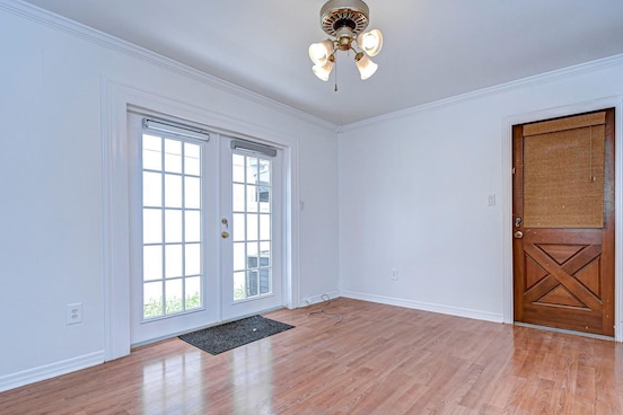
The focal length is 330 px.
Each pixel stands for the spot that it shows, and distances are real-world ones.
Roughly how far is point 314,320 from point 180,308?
1.37 m

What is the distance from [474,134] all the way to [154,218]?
338 centimetres

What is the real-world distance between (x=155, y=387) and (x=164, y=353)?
1.92 ft

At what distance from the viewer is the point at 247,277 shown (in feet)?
12.3

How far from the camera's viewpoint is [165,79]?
297cm

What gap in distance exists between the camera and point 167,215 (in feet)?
10.1

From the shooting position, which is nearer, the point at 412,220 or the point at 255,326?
the point at 255,326

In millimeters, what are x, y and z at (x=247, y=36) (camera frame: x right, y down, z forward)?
(-481, -1301, 2547)

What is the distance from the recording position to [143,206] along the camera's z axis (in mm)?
2921

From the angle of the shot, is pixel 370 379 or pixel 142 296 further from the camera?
pixel 142 296

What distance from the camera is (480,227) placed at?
355cm

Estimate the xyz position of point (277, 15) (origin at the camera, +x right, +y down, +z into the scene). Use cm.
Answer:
(-23, -131, 227)

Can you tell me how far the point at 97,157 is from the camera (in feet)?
8.39

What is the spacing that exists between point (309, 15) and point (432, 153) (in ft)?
7.63

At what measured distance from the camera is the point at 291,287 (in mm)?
4101

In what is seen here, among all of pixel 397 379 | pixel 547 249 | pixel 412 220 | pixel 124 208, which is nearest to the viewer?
pixel 397 379

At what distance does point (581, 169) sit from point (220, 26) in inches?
132

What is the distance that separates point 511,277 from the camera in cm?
334

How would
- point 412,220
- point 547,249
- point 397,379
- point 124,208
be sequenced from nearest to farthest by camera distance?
point 397,379, point 124,208, point 547,249, point 412,220

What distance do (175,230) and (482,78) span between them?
3.33m

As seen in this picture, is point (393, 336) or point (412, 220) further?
point (412, 220)

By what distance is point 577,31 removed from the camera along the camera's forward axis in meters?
2.42

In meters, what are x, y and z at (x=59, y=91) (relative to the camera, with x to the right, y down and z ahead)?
(-1.76, -0.81, 2.39)
